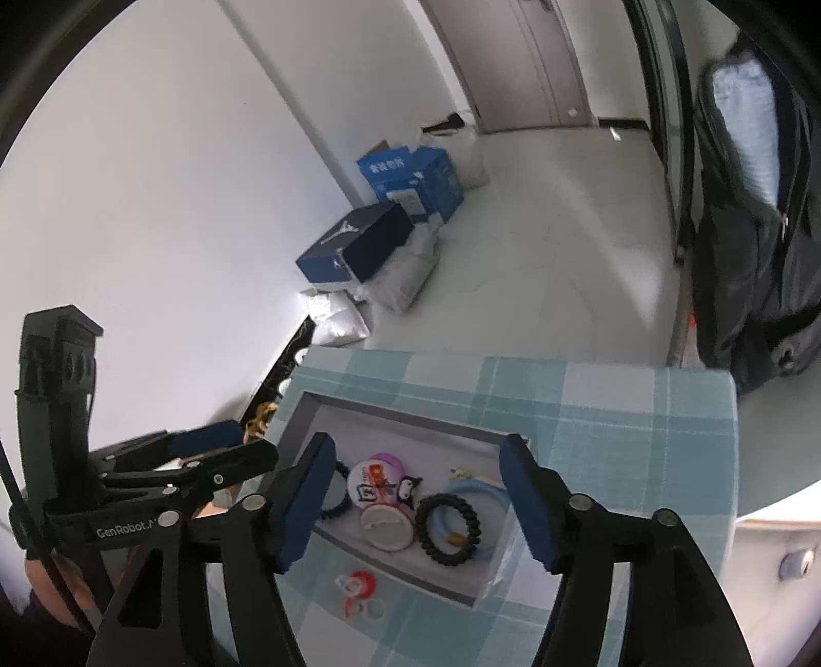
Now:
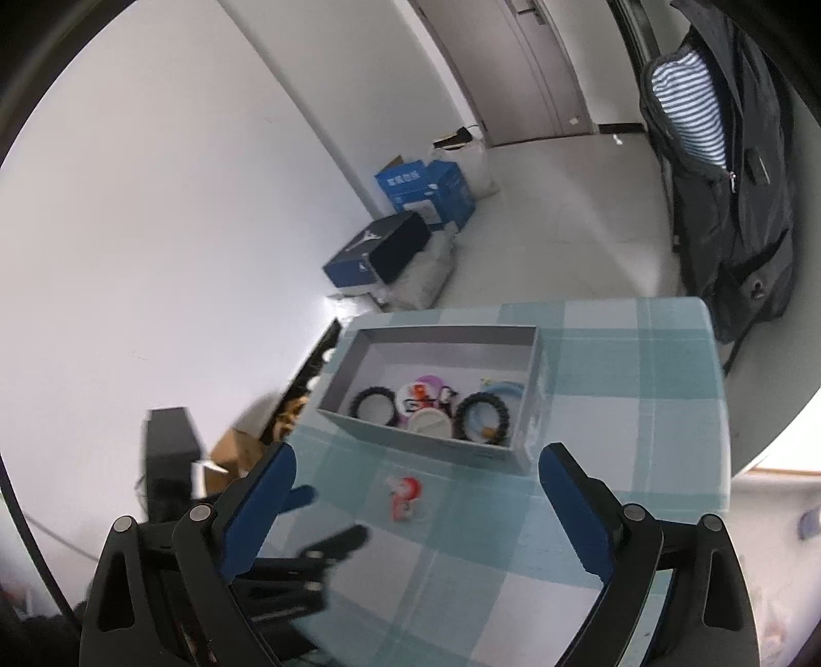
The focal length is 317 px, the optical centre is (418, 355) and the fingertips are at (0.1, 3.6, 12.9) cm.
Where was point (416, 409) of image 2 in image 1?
[371, 499]
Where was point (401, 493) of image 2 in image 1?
[354, 591]
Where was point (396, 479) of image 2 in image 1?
[348, 574]
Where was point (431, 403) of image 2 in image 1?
[390, 490]
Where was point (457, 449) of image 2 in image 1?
[414, 579]
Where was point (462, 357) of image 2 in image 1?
[429, 437]
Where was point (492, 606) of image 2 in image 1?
out of view
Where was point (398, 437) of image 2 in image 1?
[347, 545]
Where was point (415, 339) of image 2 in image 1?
[372, 412]
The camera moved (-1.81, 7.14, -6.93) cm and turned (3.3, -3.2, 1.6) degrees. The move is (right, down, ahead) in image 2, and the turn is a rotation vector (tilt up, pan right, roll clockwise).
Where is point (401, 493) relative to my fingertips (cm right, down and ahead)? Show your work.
In image 1: (354, 591)
Lens distortion: too large to triangulate
Estimated depth ~ 24.2 cm
Right of the camera ~ -1.4 cm
Down from the camera ~ 11.3 cm
Offset = (right, down, depth) - fingertips = (-1.4, 11.3, 24.2) - (0.1, 3.6, 12.9) = (-1.5, 7.7, 11.3) cm
Between the fingers? no
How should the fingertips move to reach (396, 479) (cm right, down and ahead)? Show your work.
In image 1: (348, 574)
Lens distortion: too large to triangulate
Estimated depth ~ 26.6 cm
Right of the camera ~ -2.0 cm
Down from the camera ~ 11.0 cm
Offset = (right, down, depth) - fingertips = (-2.0, 11.0, 26.6) - (0.1, 3.6, 12.9) = (-2.1, 7.4, 13.7) cm
Between the fingers? no
